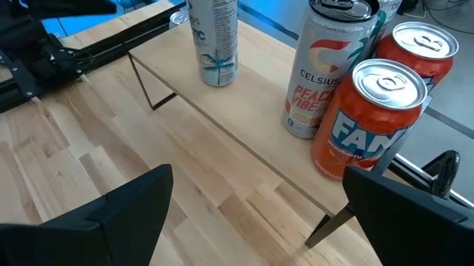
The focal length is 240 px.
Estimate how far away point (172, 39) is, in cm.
41.6
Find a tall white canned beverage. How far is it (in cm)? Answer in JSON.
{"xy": [212, 13], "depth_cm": 26.3}
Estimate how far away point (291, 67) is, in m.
0.375
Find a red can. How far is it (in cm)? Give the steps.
Pixel: (420, 45)
Edge pixels: (392, 31), (449, 70)
Span in pixels = √((449 - 392)² + (70 - 31)²) = 69 px
True span ≈ 5.8 cm
Distance from the camera = focal length × true span / span in pixels = 240 × 5.8 / 69 = 20.2 cm
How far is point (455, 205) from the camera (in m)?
0.070
